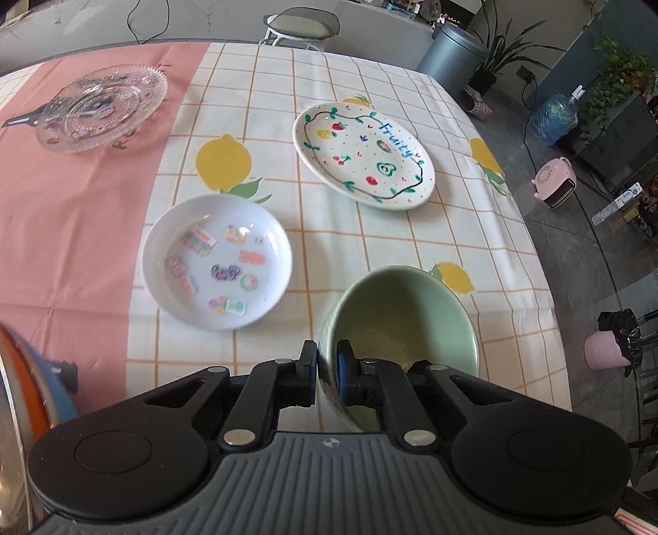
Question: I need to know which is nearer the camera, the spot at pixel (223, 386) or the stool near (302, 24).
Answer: The spot at pixel (223, 386)

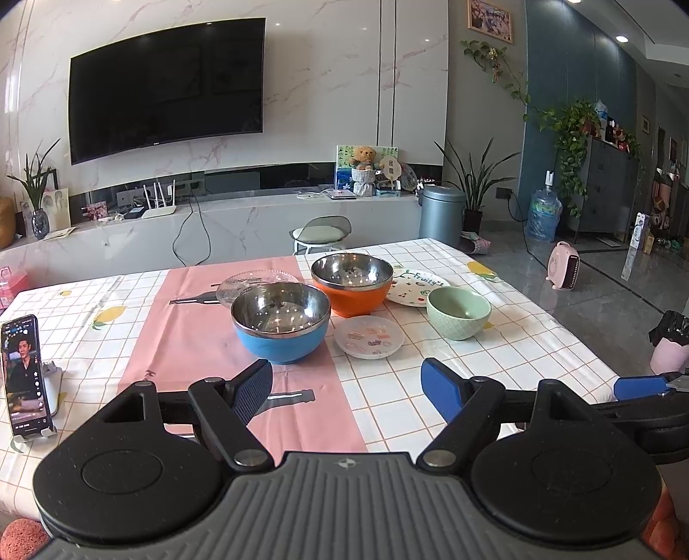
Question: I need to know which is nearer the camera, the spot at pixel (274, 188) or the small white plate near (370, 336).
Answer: The small white plate near (370, 336)

